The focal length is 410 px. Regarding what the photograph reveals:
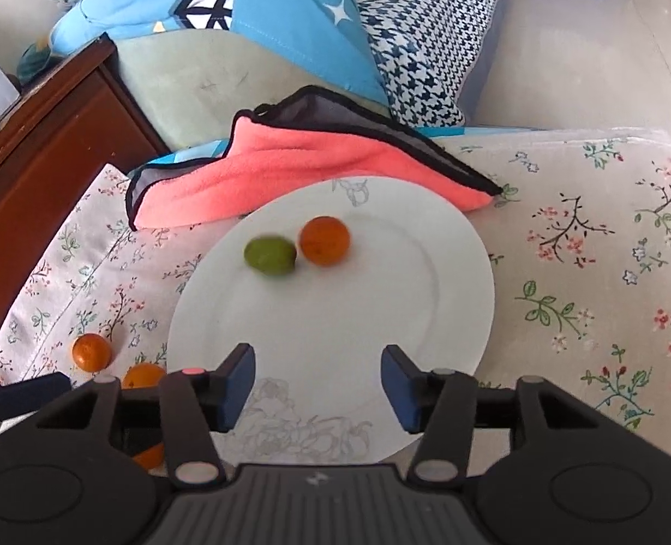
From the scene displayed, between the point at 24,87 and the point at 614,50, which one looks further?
the point at 614,50

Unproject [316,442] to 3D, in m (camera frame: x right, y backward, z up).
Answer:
(-0.008, -0.184, -0.082)

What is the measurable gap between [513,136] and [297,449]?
10.38 inches

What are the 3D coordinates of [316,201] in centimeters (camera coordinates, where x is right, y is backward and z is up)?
(-1.4, -29.1, 5.2)

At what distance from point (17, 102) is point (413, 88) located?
1.595ft

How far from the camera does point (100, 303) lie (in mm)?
331

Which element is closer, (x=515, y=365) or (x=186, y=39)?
(x=515, y=365)

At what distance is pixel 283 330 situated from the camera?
0.242 meters

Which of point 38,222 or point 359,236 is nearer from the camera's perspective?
point 359,236

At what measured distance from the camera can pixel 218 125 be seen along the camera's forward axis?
0.436 metres

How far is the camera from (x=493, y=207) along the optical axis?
249 mm

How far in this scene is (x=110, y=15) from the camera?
0.336 meters

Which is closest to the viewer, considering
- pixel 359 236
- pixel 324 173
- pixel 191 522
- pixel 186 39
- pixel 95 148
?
pixel 191 522

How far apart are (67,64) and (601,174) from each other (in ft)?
1.709

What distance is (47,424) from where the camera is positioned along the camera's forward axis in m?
0.062

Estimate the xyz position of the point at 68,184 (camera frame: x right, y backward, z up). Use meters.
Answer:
(-0.308, -0.389, 0.100)

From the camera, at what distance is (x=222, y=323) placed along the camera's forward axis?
25.9 centimetres

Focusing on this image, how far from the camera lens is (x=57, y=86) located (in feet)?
1.097

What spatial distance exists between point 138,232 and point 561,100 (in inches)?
35.14

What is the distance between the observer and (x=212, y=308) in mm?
267

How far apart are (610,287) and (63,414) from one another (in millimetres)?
243

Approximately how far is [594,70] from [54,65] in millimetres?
1160

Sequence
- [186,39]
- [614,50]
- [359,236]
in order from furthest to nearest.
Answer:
[614,50], [186,39], [359,236]
